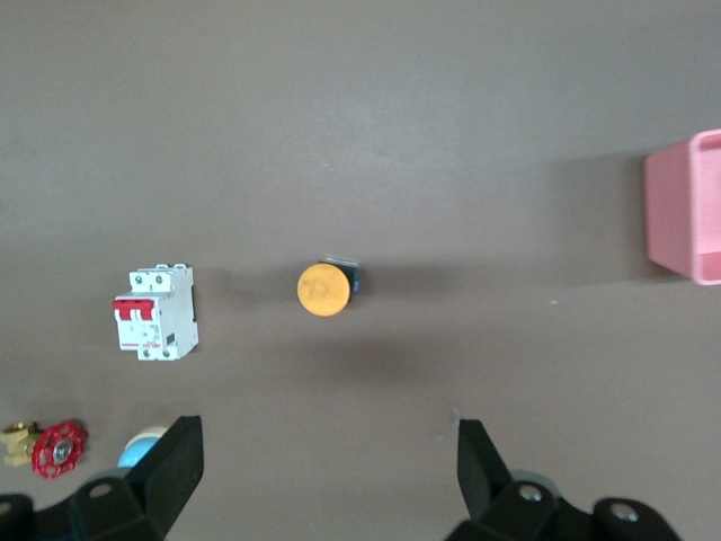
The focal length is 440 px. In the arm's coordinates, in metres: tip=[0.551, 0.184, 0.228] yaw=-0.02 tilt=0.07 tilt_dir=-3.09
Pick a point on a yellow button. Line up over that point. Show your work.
Yellow button: at (323, 286)
Spot straight below the gripper: (366, 305)
Error right in the image ≈ -0.026 m
Error up in the image ≈ 0.030 m
Image right, in the arm's axes = (cos(yaw), sin(yaw)) = (cos(-0.02), sin(-0.02)) = (1.000, -0.020)
Image up, in the arm's axes = (-sin(yaw), cos(yaw)) = (0.020, 1.000)
Move = error right × image right + error up × image up = -0.026 × (1.000, -0.020) + 0.030 × (0.020, 1.000) = (-0.025, 0.031) m
Target = tip + move = (0.551, 0.184) + (-0.025, 0.031) = (0.526, 0.215) m
Distance to move = √((-0.025)² + 0.031²) = 0.040 m
Already lined up (within 0.02 m)? 0.040 ≥ 0.02, so no
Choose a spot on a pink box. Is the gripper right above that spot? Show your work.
Pink box: at (682, 171)
Spot straight below the gripper: (366, 305)
Error right in the image ≈ 0.236 m
Error up in the image ≈ 0.110 m
Image right, in the arm's axes = (cos(yaw), sin(yaw)) = (cos(-0.02), sin(-0.02)) = (1.000, -0.020)
Image up, in the arm's axes = (-sin(yaw), cos(yaw)) = (0.020, 1.000)
Move = error right × image right + error up × image up = 0.236 × (1.000, -0.020) + 0.110 × (0.020, 1.000) = (0.238, 0.105) m
Target = tip + move = (0.551, 0.184) + (0.238, 0.105) = (0.789, 0.289) m
Distance to move = √(0.238² + 0.105²) = 0.260 m
Lined up (within 0.02 m)? 0.260 ≥ 0.02, so no
